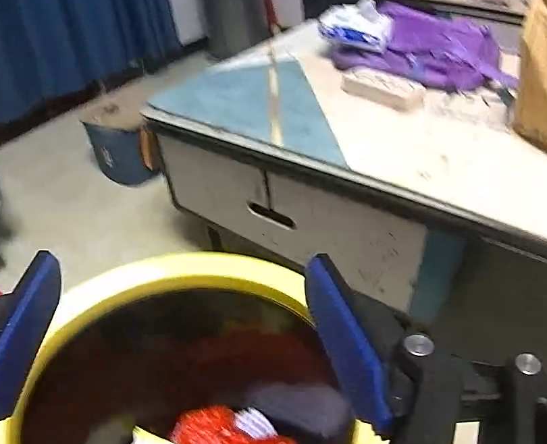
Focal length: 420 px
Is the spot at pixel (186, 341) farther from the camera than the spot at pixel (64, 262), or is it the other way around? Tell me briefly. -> The spot at pixel (64, 262) is more distant.
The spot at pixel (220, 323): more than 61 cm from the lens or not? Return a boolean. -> false
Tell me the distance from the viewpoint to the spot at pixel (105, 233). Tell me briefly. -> About 117 cm.
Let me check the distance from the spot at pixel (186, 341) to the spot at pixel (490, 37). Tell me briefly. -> Looks like 91 cm.
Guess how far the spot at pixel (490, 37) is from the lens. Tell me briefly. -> About 81 cm.
